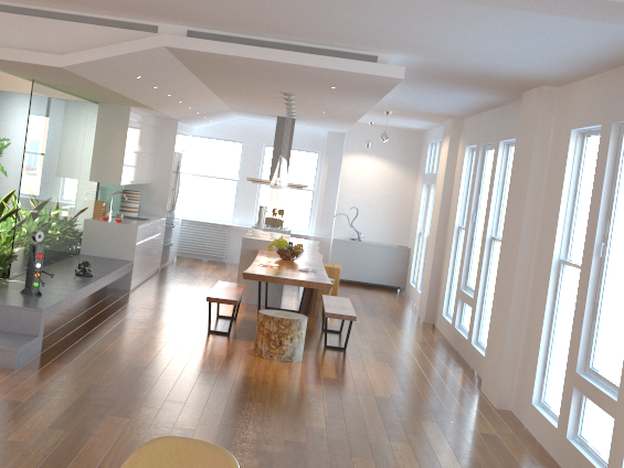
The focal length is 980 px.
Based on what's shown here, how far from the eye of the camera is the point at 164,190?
48.0 ft

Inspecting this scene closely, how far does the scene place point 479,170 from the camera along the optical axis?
1120 cm

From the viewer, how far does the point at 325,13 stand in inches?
233

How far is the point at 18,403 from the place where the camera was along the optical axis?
6.38 metres

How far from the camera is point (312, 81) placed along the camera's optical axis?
8.40 metres

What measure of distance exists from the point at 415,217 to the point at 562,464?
9.82 m

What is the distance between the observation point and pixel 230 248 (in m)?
17.3

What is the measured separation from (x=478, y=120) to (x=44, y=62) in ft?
19.1

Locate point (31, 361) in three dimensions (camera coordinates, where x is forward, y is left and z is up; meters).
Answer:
(7.62, 2.18, -0.99)

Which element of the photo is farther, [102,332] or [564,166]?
[102,332]

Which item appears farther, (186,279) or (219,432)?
(186,279)

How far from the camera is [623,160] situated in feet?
21.0

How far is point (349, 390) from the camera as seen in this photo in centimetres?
814

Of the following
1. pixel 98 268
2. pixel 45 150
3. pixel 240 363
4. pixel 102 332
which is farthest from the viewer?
pixel 98 268

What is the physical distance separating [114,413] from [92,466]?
3.70 feet

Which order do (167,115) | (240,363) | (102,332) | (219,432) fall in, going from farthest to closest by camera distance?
(167,115)
(102,332)
(240,363)
(219,432)

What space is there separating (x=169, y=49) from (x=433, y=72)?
2.21 m

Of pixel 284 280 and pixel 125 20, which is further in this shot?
pixel 284 280

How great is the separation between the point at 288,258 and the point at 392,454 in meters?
5.16

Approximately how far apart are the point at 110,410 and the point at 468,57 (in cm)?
349

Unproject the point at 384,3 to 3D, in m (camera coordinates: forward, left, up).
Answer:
(5.34, -0.40, 1.26)

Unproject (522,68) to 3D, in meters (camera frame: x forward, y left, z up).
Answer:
(7.19, -1.55, 1.22)

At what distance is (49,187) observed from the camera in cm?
1023
